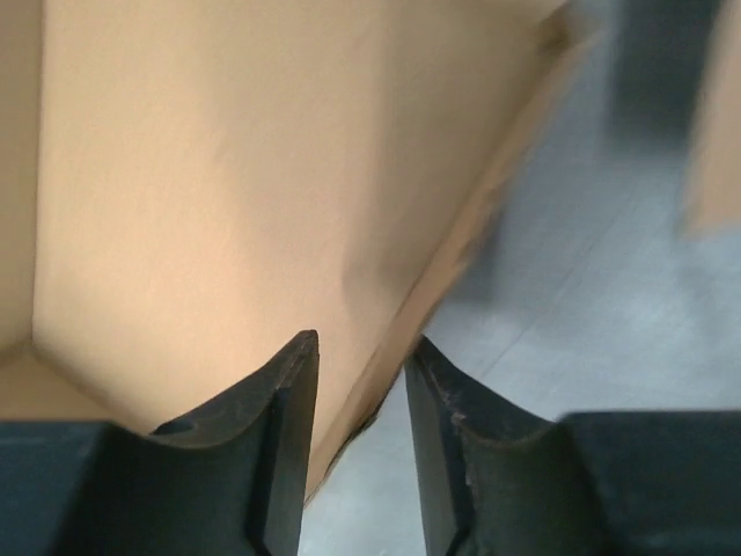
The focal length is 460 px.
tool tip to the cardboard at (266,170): 7.1 centimetres.
